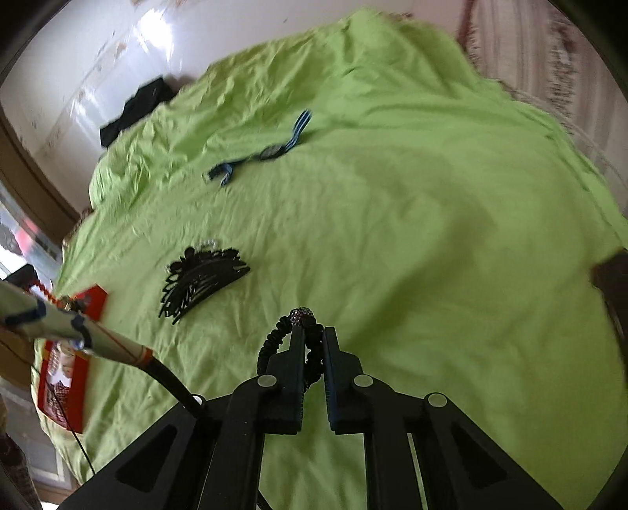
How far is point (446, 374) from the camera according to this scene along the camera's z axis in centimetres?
12.4

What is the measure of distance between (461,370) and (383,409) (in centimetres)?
9.4

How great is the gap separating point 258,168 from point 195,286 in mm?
220

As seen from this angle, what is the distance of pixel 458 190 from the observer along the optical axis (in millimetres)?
195

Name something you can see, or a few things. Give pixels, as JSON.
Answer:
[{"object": "black beaded bracelet", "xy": [283, 334]}]

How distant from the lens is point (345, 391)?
3.00 inches

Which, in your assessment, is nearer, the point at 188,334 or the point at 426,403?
the point at 426,403

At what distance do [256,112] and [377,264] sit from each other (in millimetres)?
390

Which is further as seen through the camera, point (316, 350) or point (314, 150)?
point (314, 150)

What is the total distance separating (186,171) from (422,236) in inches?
18.63

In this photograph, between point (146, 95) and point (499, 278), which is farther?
point (146, 95)

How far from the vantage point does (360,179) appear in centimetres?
24.8

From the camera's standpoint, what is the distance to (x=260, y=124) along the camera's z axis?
0.400 metres

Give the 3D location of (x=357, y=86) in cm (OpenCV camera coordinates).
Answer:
(7.6, -29.3, 29.4)

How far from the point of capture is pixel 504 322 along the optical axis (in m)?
0.122

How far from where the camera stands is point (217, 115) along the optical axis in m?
0.398

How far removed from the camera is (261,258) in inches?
9.37

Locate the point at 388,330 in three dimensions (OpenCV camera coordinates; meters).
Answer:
(0.053, 0.040, 0.153)
